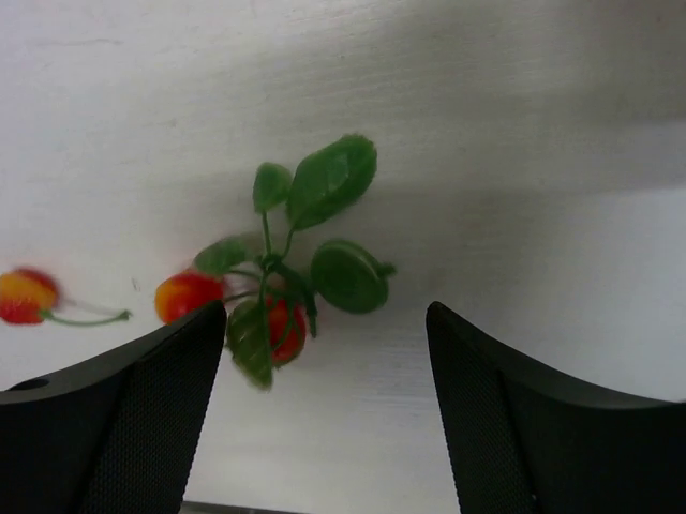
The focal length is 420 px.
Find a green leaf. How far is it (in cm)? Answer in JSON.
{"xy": [334, 176], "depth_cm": 12.2}
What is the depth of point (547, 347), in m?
0.15
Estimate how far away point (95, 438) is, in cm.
7.1
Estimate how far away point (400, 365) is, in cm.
17.0
